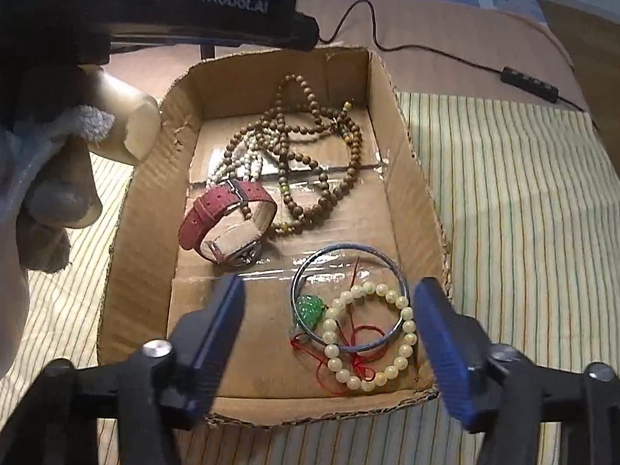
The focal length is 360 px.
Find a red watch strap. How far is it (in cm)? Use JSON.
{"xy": [210, 208], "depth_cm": 19.7}
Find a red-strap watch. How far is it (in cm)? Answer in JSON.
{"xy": [226, 240], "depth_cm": 23.6}
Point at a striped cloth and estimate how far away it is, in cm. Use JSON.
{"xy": [533, 203], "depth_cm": 24.7}
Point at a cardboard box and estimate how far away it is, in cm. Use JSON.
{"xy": [158, 281], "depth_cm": 21.3}
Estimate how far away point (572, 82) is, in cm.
36.1
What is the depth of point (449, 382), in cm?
7.0
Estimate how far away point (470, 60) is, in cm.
37.7
